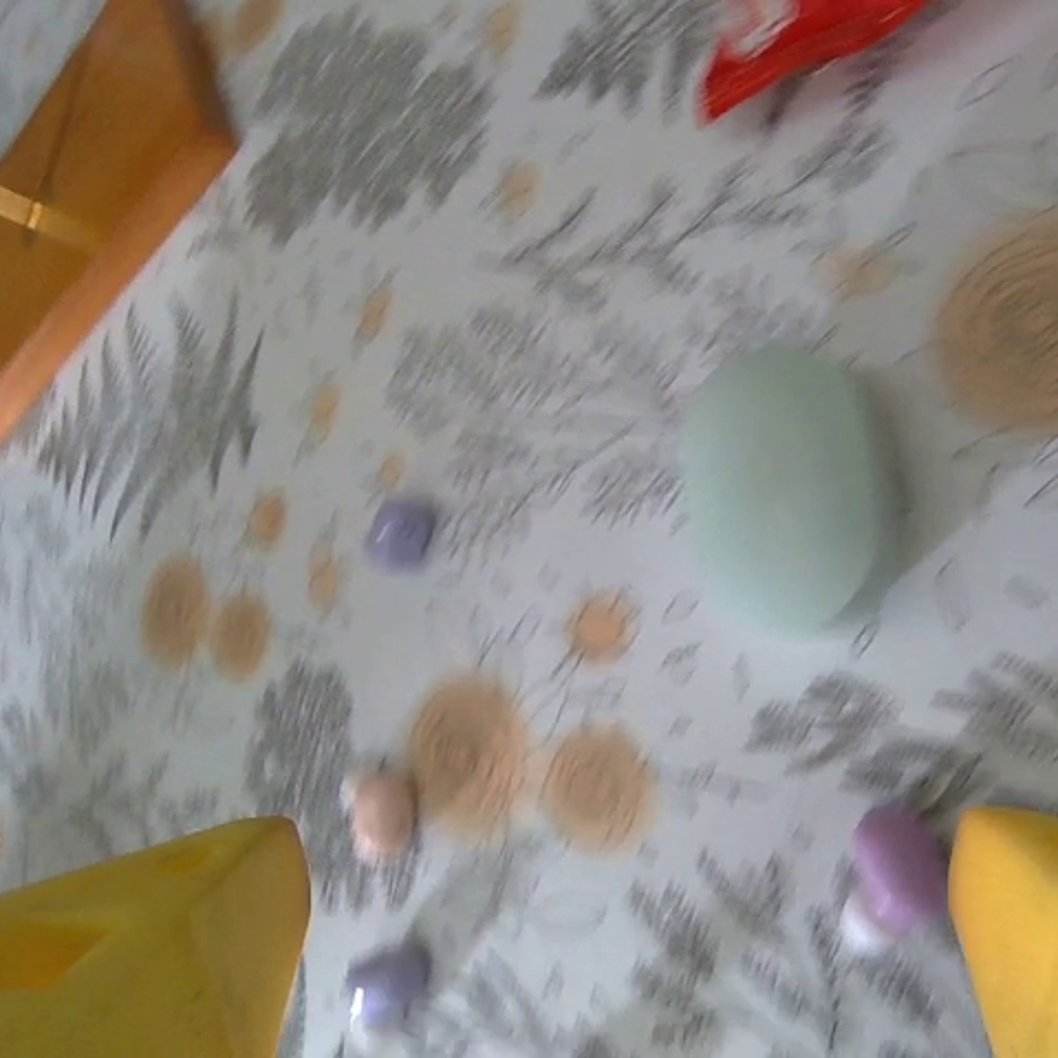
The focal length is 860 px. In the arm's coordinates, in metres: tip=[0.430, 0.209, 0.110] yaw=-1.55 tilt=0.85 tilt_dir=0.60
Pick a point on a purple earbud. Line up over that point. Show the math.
Purple earbud: pixel (893, 865)
Spot straight below the gripper: (880, 795)
Gap right in the picture ≈ 0.005 m
Gap up in the picture ≈ -0.011 m
Picture right, in the arm's axes = (cos(yaw), sin(yaw)) = (cos(-1.55), sin(-1.55)) = (0.021, -1.000)
Picture up, in the arm's axes = (-sin(yaw), cos(yaw)) = (1.000, 0.021)
Move = gap right × picture right + gap up × picture up = 0.005 × (0.021, -1.000) + (-0.011) × (1.000, 0.021) = (-0.011, -0.005) m
New position = tip + move = (0.430, 0.209) + (-0.011, -0.005) = (0.419, 0.204) m
Distance to move = √((-0.011)² + (-0.005)²) = 0.012 m
Lined up to begin with (within 0.02 m)? 0.012 < 0.02, so yes
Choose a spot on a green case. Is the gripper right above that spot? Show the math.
Green case: pixel (785, 490)
Spot straight below the gripper: (880, 795)
Gap right in the picture ≈ -0.006 m
Gap up in the picture ≈ 0.058 m
Picture right, in the arm's axes = (cos(yaw), sin(yaw)) = (cos(-1.55), sin(-1.55)) = (0.021, -1.000)
Picture up, in the arm's axes = (-sin(yaw), cos(yaw)) = (1.000, 0.021)
Move = gap right × picture right + gap up × picture up = -0.006 × (0.021, -1.000) + 0.058 × (1.000, 0.021) = (0.058, 0.007) m
New position = tip + move = (0.430, 0.209) + (0.058, 0.007) = (0.488, 0.216) m
Distance to move = √(0.058² + 0.007²) = 0.058 m
Lined up (within 0.02 m)? 0.058 ≥ 0.02, so no
